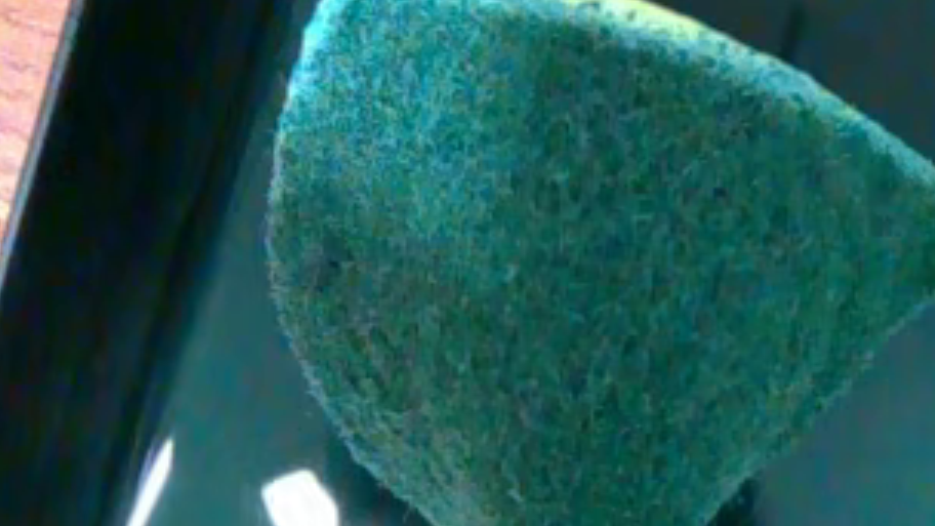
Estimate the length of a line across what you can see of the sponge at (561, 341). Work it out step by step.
True span ≈ 5.2 cm
Opposite edges: (275, 131), (748, 479)
Span in the image = √((748 − 275)² + (479 − 131)²) = 587 px
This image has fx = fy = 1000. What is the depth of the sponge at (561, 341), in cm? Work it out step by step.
Depth = focal length × true span / span in the image = 1000 × 5.2 / 587 = 8.9 cm
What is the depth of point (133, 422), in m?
0.131
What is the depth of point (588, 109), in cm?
8.0
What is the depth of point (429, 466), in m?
0.089
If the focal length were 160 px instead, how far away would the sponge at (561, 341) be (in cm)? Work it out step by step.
Depth = focal length × true span / span in the image = 160 × 5.2 / 587 = 1.4 cm
